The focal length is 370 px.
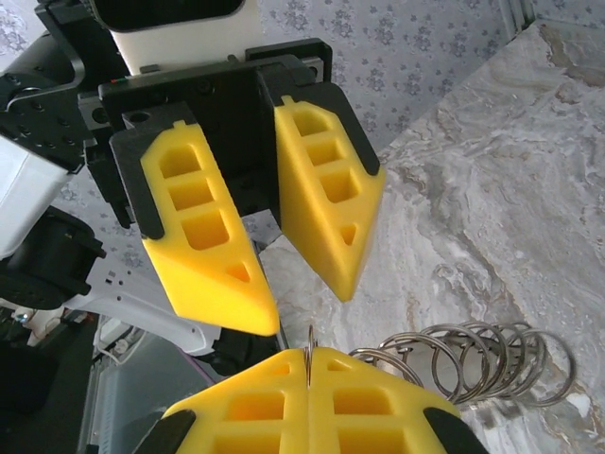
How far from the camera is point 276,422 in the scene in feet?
0.20

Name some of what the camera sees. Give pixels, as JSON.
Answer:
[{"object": "keyring", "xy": [473, 363]}]

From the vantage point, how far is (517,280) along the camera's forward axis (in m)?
0.46

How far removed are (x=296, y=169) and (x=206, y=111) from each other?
45 millimetres

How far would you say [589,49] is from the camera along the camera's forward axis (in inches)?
22.92

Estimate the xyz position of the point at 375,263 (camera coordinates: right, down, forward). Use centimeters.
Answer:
(11.9, 5.9, 61.1)

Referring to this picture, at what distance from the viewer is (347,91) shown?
2.392ft

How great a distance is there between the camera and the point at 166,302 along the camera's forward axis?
0.48m

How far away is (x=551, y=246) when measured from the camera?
0.46m

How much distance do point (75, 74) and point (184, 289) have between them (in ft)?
0.53

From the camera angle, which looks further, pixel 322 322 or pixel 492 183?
pixel 322 322

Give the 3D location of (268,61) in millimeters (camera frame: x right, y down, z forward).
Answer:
(-13, -62, 137)

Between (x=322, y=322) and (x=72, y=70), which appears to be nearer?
(x=72, y=70)

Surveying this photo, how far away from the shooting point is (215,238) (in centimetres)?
10.5

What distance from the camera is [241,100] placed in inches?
5.36

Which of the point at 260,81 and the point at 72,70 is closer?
the point at 260,81

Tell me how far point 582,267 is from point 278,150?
1.485ft

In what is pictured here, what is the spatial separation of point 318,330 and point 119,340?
61.7cm
